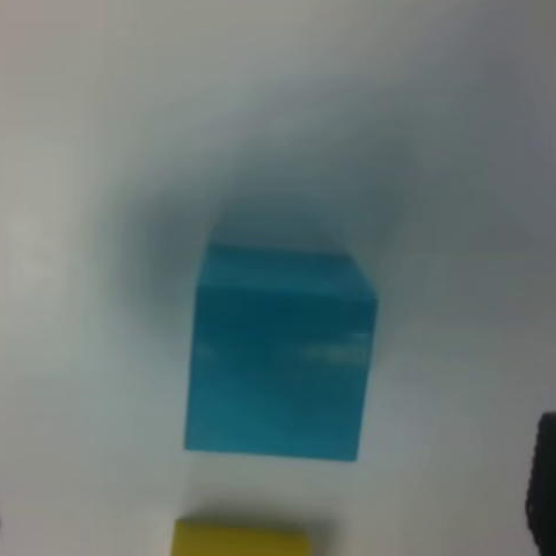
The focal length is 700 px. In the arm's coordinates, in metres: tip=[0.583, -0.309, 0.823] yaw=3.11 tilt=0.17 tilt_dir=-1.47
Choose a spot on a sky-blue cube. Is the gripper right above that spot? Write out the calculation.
Sky-blue cube: pixel (282, 352)
Going straight down, the gripper lands at: (250, 384)
Error right in the image ≈ 0.008 m
Error up in the image ≈ 0.007 m
Image right, in the arm's axes = (cos(yaw), sin(yaw)) = (cos(3.11), sin(3.11)) = (-1.000, 0.032)
Image up, in the arm's axes = (-sin(yaw), cos(yaw)) = (-0.032, -1.000)
Move = error right × image right + error up × image up = 0.008 × (-1.000, 0.032) + 0.007 × (-0.032, -1.000) = (-0.008, -0.007) m
Target = tip + move = (0.583, -0.309) + (-0.008, -0.007) = (0.575, -0.316) m
Length of the move = √((-0.008)² + (-0.007)²) = 0.011 m
Lined up (within 0.02 m)? 0.011 < 0.02, so yes
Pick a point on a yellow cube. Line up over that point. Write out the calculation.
Yellow cube: pixel (242, 540)
Going straight down, the gripper lands at: (250, 384)
Error right in the image ≈ -0.001 m
Error up in the image ≈ -0.062 m
Image right, in the arm's axes = (cos(yaw), sin(yaw)) = (cos(3.11), sin(3.11)) = (-1.000, 0.032)
Image up, in the arm's axes = (-sin(yaw), cos(yaw)) = (-0.032, -1.000)
Move = error right × image right + error up × image up = -0.001 × (-1.000, 0.032) + (-0.062) × (-0.032, -1.000) = (0.003, 0.062) m
Target = tip + move = (0.583, -0.309) + (0.003, 0.062) = (0.586, -0.247) m
Length of the move = √(0.003² + 0.062²) = 0.062 m
Already lined up (within 0.02 m)? 0.062 ≥ 0.02, so no
